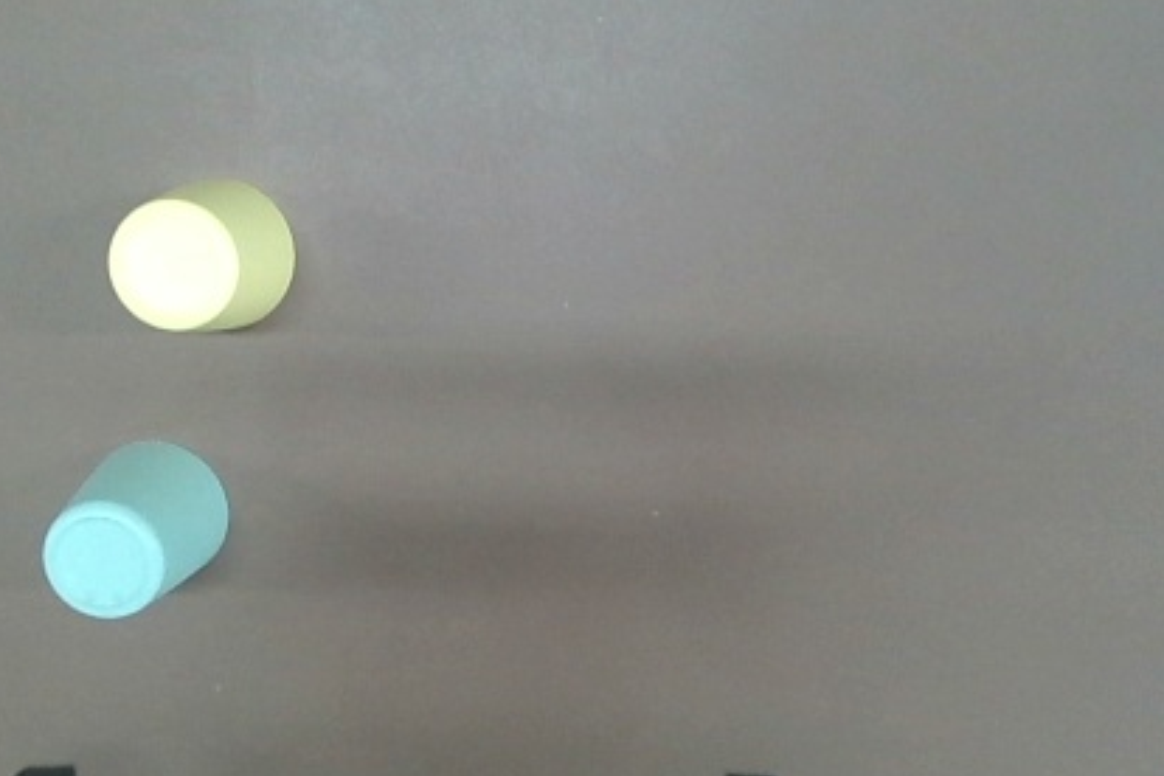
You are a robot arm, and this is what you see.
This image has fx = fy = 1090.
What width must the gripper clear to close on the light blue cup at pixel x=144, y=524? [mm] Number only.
64
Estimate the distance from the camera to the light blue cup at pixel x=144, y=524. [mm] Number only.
494
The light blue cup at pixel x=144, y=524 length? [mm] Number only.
99
